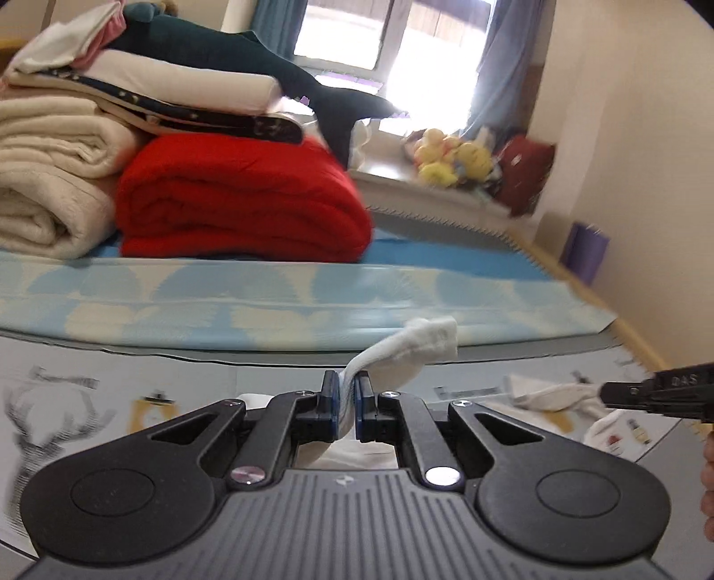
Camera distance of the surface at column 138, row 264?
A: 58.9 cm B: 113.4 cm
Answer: A
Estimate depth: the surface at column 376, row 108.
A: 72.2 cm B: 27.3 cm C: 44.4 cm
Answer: A
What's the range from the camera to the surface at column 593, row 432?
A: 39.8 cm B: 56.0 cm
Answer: A
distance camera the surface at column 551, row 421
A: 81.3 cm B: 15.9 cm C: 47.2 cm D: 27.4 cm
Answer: C
